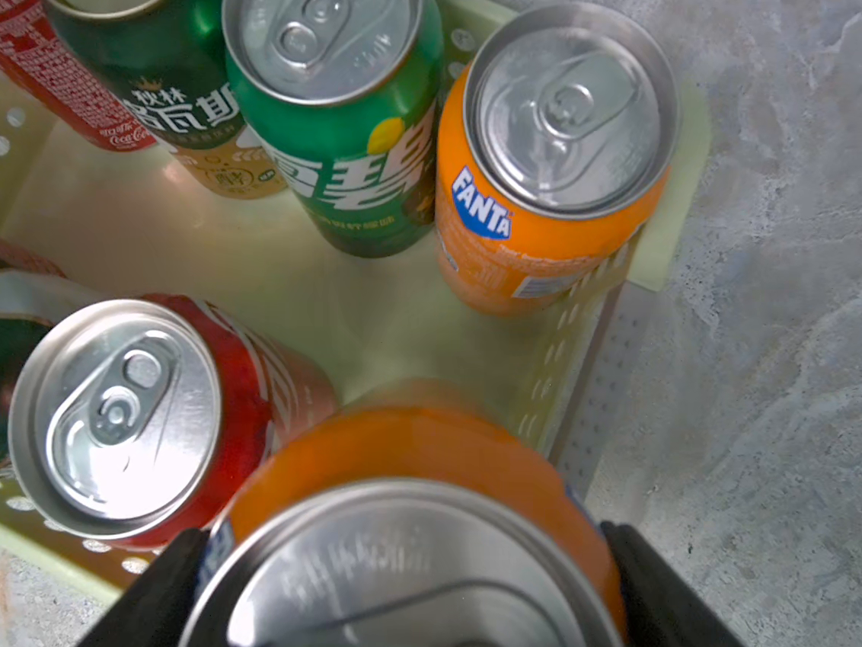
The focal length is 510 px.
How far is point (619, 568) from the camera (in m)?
0.074
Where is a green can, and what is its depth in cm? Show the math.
Pixel: (333, 22)
Endpoints: (235, 96), (441, 73)
Size in pixels = sqrt((441 - 235)^2 + (96 - 73)^2) = 207 px
True size ≈ 6.2 cm
Depth = focal length * true size / size in pixels = 510 * 6.2 / 207 = 15.3 cm
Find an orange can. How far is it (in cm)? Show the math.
Pixel: (557, 132)
Endpoints: (438, 152), (666, 165)
Size in pixels = sqrt((666 - 438)^2 + (165 - 152)^2) = 228 px
True size ≈ 6.1 cm
Depth = focal length * true size / size in pixels = 510 * 6.1 / 228 = 13.6 cm
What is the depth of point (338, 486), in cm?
6.6
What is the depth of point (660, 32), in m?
0.271
